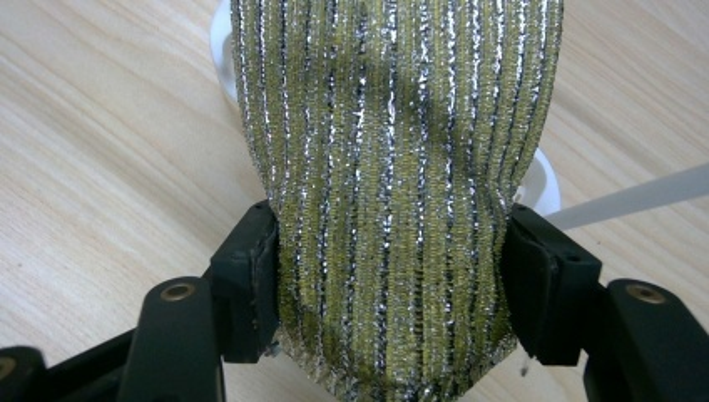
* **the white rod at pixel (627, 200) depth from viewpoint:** 110 millimetres.
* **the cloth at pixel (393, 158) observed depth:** 71 millimetres.
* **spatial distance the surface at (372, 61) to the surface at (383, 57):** 2 millimetres.
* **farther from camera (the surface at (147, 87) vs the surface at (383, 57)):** The surface at (147, 87).
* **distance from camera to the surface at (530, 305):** 74 millimetres.
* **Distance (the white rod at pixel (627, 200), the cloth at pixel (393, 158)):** 85 millimetres.
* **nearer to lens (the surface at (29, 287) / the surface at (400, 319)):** The surface at (400, 319).
